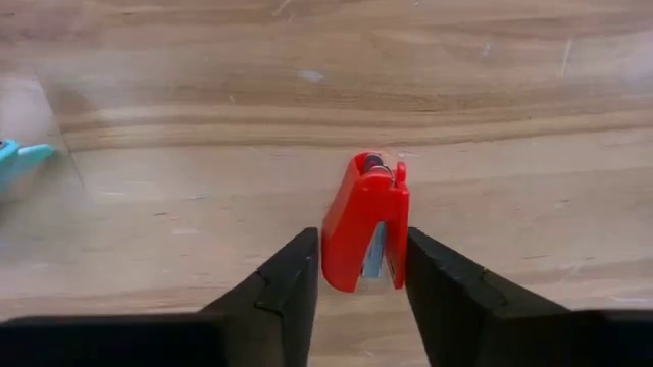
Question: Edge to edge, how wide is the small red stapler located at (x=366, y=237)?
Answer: roughly 1.0 in

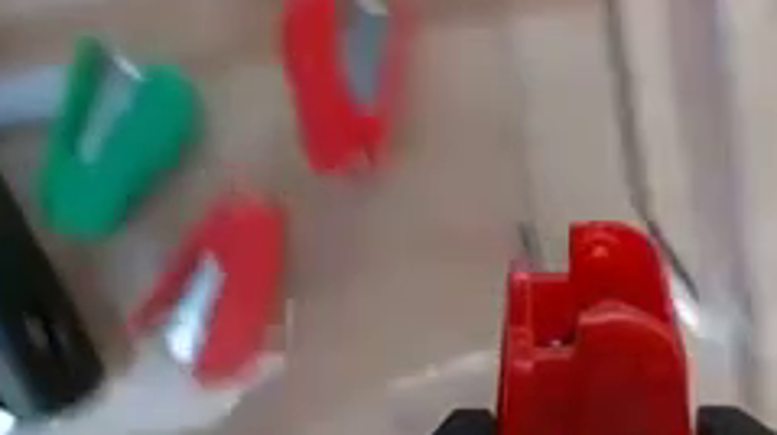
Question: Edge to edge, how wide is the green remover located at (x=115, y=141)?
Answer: roughly 1.0 in

